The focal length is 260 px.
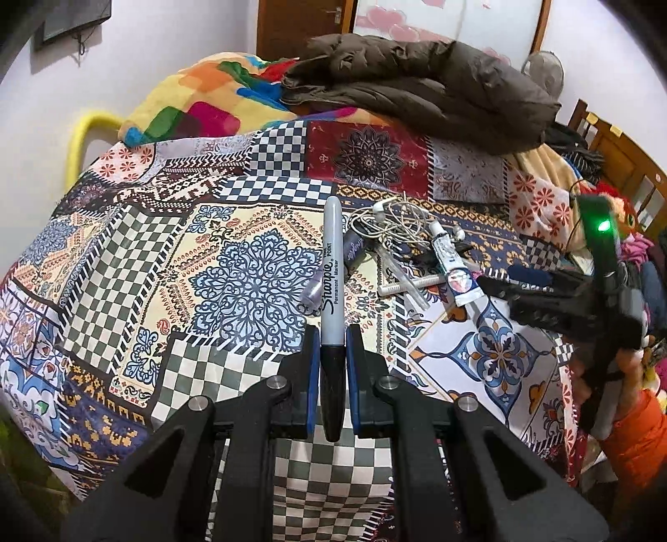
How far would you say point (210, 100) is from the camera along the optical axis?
0.427m

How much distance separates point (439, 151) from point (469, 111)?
0.090 meters

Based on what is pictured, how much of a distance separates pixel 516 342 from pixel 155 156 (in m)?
0.696

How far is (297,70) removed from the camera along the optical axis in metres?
0.440

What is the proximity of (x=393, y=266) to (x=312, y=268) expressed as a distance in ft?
0.252

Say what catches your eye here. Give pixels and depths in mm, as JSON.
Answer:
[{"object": "grey Sharpie marker", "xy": [332, 267], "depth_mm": 133}, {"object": "brown jacket", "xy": [417, 92], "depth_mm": 326}, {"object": "patchwork bedspread", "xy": [125, 267], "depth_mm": 219}, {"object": "multicoloured blanket", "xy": [200, 96], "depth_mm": 422}]

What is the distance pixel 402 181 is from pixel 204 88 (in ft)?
1.636

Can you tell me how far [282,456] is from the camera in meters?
0.139

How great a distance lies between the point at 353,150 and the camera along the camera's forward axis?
0.379 meters

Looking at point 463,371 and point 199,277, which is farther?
point 199,277

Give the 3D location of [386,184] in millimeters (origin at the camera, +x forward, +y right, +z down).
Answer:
(398, 87, -138)

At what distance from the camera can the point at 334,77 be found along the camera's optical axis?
1.390ft

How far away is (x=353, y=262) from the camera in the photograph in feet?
0.740

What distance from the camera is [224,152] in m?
0.416

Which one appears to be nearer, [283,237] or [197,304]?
[197,304]

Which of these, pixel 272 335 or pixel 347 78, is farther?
pixel 347 78

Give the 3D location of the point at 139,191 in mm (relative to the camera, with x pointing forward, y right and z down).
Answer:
(311, -314, -125)

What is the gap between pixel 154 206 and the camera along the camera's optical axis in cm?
28.2
